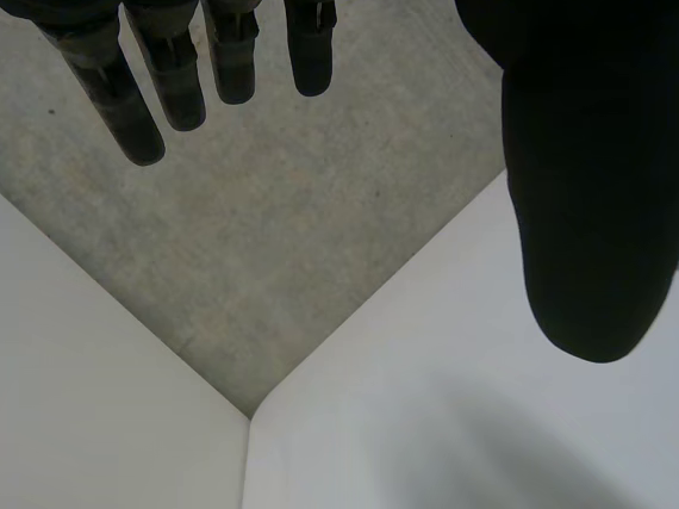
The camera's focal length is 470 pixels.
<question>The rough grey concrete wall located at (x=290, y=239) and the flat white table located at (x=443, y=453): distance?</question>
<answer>~40.0 centimeters</answer>
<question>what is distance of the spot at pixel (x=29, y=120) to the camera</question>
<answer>~58.4 centimeters</answer>
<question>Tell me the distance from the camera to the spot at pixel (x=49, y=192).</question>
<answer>~60.0 centimeters</answer>
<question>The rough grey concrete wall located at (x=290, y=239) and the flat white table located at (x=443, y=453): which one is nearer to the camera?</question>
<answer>the flat white table</answer>
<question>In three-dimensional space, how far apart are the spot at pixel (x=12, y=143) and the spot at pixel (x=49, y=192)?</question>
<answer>~7.4 centimeters</answer>
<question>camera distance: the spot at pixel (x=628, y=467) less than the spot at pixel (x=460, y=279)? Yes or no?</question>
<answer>yes</answer>
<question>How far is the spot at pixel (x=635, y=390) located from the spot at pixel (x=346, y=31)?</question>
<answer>~54.4 centimeters</answer>
